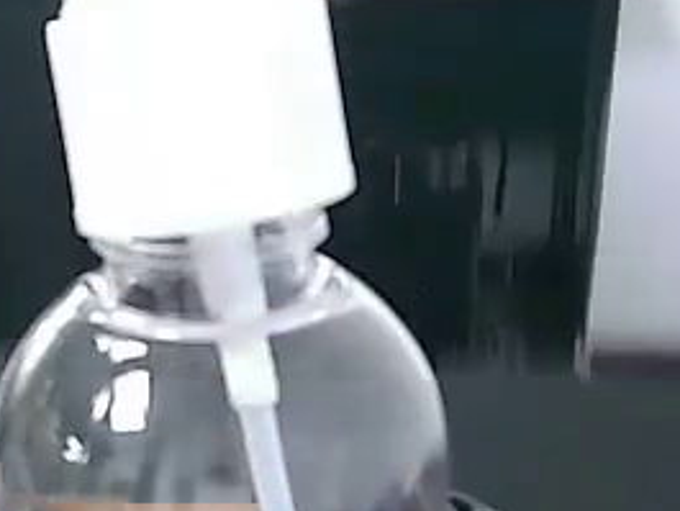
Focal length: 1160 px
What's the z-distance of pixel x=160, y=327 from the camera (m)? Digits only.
0.106
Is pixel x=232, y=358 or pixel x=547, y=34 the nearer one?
pixel x=232, y=358
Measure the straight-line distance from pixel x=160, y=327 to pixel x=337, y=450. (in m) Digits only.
0.020
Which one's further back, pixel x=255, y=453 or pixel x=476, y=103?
pixel x=476, y=103
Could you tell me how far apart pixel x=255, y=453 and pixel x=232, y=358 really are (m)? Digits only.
0.009
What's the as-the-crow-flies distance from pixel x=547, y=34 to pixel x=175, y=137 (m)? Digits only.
1.630
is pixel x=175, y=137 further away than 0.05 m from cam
yes
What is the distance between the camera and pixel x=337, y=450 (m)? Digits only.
0.107
